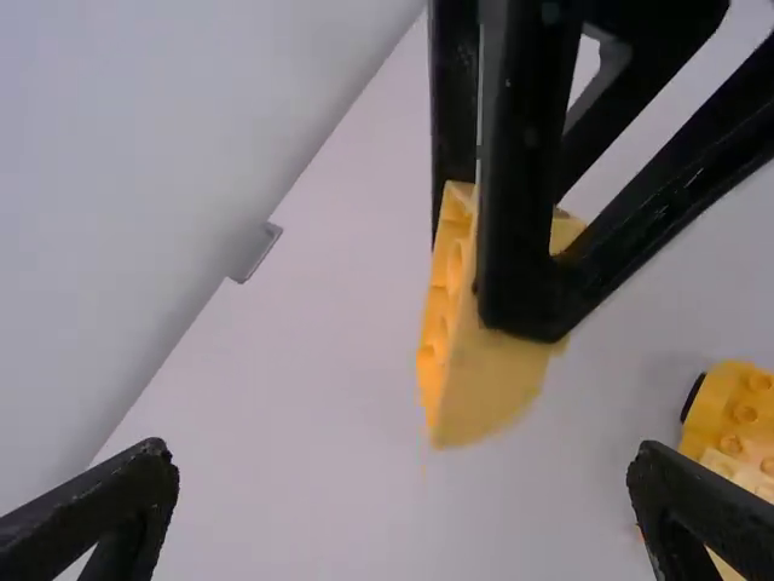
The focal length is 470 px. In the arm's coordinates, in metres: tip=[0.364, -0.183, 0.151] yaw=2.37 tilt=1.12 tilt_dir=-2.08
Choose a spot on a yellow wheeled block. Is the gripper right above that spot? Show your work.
Yellow wheeled block: pixel (732, 419)
Going straight down, the gripper lands at: (579, 553)
Offset right in the image: about 0.081 m
Offset up in the image: about 0.046 m
Image right, in the arm's axes = (cos(yaw), sin(yaw)) = (cos(2.37), sin(2.37)) = (-0.717, 0.697)
Image up, in the arm's axes = (-sin(yaw), cos(yaw)) = (-0.697, -0.717)
Move = offset right * image right + offset up * image up = 0.081 * (-0.717, 0.697) + 0.046 * (-0.697, -0.717) = (-0.090, 0.023) m
New position = tip + move = (0.364, -0.183) + (-0.090, 0.023) = (0.274, -0.160) m
Length of the move = sqrt((-0.090)^2 + 0.023^2) = 0.093 m
Lined up (within 0.02 m)? 0.093 >= 0.02, so no
